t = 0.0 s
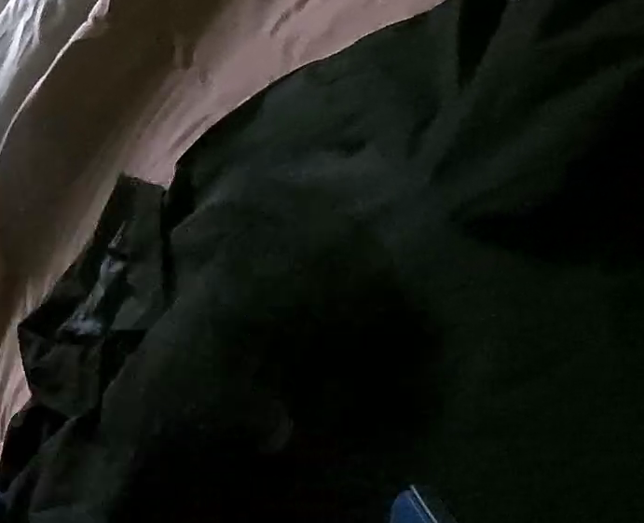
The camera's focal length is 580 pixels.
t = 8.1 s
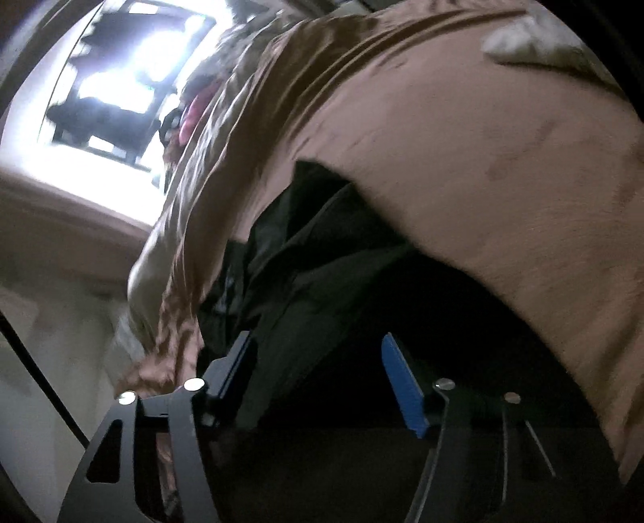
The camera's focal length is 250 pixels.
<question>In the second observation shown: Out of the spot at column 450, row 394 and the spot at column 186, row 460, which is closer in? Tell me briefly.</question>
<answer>The spot at column 186, row 460 is in front.</answer>
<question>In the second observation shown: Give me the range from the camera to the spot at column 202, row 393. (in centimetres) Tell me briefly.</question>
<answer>Estimated at 6.7 centimetres.</answer>
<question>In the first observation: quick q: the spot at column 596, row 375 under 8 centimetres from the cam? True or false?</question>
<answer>false</answer>
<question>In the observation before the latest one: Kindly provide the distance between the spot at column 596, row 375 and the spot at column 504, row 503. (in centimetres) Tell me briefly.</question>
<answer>Somewhere around 5.0 centimetres.</answer>
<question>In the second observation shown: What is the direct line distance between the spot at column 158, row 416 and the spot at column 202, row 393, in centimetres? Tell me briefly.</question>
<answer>Best guess: 1.7 centimetres.</answer>
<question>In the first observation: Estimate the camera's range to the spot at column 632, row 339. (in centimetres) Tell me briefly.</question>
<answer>17.4 centimetres, roughly.</answer>
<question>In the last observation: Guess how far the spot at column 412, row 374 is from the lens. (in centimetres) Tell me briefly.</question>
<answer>Around 7.6 centimetres.</answer>
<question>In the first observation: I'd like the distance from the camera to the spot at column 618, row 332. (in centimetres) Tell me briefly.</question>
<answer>About 17.7 centimetres from the camera.</answer>
